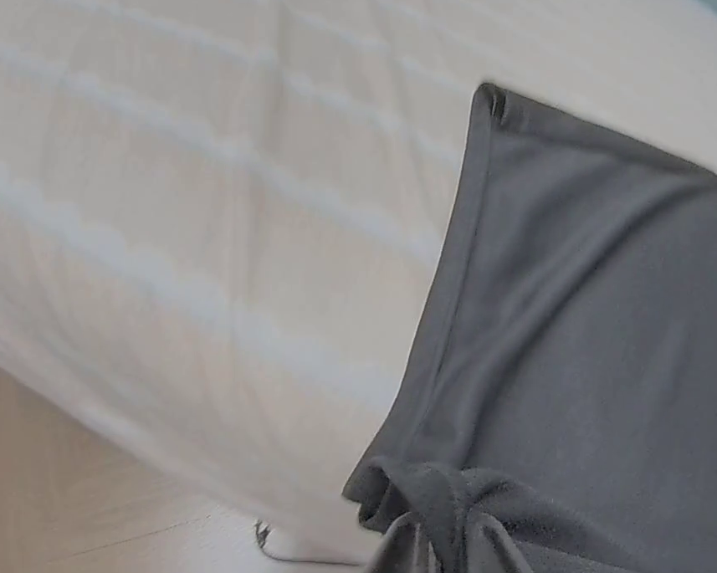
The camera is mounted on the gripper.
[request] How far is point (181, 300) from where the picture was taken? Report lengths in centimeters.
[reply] 18.8 cm
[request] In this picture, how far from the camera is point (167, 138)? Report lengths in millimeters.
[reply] 224 mm
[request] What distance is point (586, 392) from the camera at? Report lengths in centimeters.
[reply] 17.6 cm
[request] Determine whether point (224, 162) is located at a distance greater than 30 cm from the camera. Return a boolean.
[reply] false
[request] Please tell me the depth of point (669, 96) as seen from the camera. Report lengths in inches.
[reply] 15.5 in
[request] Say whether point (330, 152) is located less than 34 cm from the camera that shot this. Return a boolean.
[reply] true
